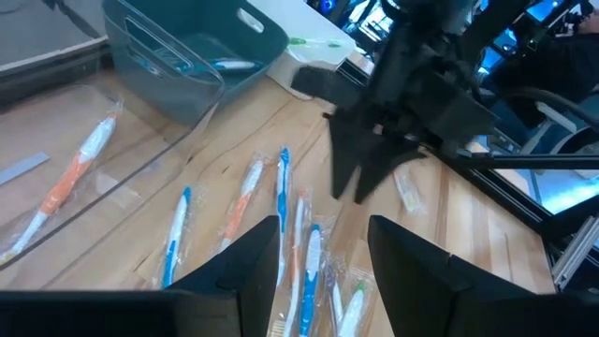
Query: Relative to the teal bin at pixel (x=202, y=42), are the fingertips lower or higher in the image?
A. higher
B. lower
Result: B.
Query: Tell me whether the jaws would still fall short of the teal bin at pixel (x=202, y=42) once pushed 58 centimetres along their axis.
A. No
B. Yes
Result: A.
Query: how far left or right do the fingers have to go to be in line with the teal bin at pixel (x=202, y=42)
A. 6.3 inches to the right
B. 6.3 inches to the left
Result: B.
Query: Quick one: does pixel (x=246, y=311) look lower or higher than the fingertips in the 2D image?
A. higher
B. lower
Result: B.
